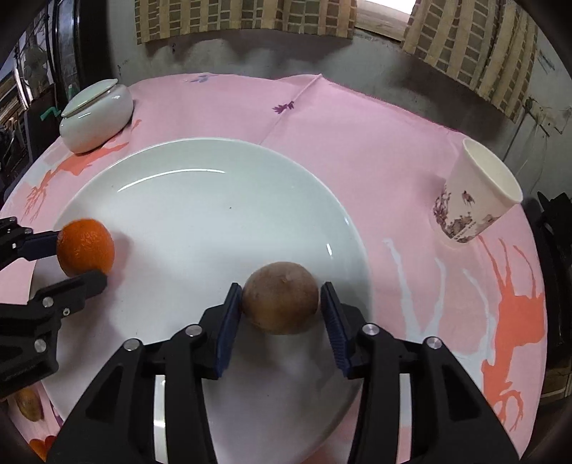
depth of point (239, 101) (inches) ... 10.4
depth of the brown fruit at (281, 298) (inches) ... 3.9
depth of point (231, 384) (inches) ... 3.9
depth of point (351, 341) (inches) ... 2.8
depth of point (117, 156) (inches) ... 8.1
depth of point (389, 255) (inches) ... 6.0
